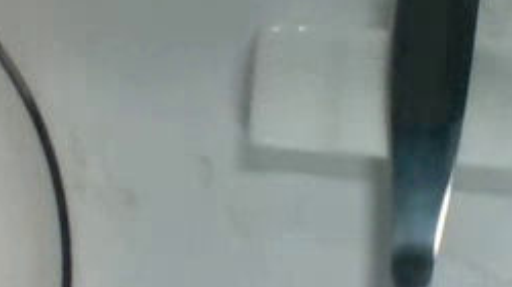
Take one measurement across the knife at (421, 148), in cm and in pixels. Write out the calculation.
Real span ≈ 1.8 cm
Edge pixels: (387, 145), (458, 153)
Apparent span = √((458 - 387)² + (153 - 145)²) = 71 px
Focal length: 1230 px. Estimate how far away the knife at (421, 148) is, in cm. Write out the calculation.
Depth = focal length × real span / apparent span = 1230 × 1.8 / 71 = 31.2 cm
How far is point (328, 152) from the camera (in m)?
0.30
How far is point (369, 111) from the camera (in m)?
0.30
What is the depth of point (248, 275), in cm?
31.5
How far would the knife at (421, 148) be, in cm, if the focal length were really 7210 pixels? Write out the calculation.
Depth = focal length × real span / apparent span = 7210 × 1.8 / 71 = 182.8 cm
